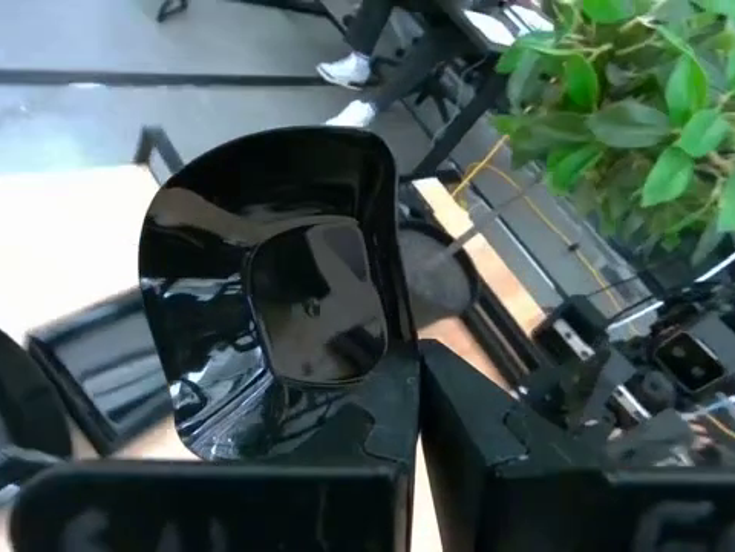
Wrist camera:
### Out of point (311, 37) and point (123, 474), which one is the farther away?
point (311, 37)

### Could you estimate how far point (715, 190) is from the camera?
around 30.0 centimetres

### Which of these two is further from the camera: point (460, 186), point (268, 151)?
point (460, 186)

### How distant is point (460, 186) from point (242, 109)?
around 113.1 centimetres

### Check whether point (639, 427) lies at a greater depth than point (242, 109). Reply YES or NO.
NO

